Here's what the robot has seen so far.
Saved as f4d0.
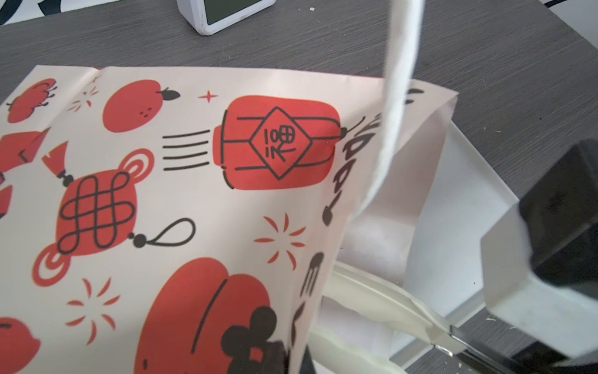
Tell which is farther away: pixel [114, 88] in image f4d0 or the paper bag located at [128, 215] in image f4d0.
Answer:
pixel [114, 88] in image f4d0
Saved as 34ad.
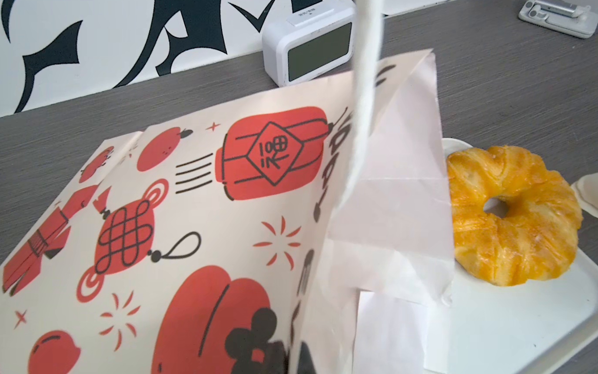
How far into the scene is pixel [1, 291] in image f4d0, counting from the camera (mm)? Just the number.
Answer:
141
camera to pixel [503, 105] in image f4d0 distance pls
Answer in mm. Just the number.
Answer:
401
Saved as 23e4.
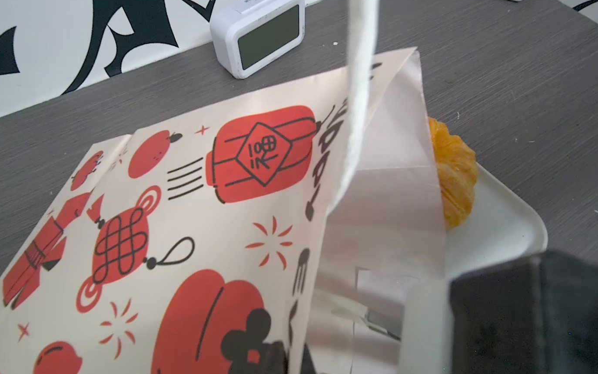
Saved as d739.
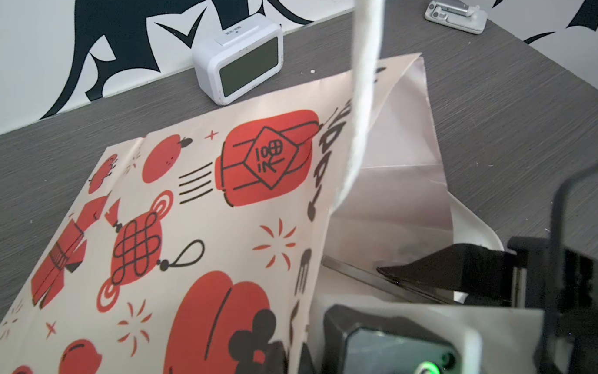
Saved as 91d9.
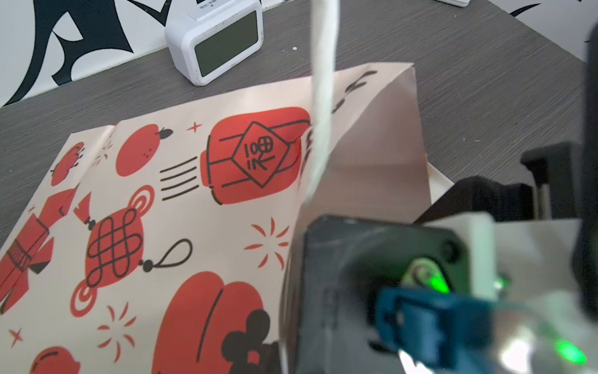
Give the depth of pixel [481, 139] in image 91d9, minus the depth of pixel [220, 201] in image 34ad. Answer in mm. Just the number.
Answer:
250
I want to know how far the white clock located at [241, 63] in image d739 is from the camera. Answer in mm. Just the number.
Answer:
411
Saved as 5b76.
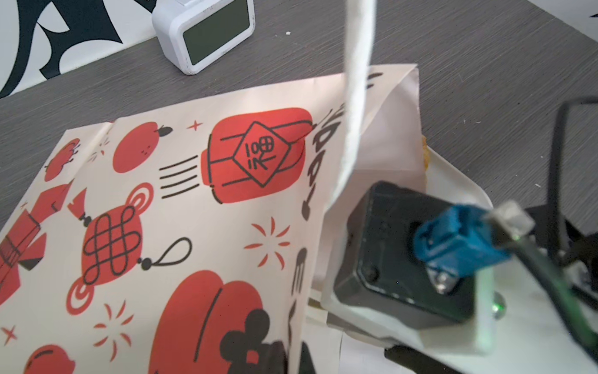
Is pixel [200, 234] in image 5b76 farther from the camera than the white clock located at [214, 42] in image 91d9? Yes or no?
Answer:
No
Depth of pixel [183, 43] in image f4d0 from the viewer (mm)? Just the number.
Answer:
368
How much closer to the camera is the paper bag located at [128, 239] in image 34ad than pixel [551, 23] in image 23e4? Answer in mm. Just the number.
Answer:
332
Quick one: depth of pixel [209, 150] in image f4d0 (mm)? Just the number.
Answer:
164
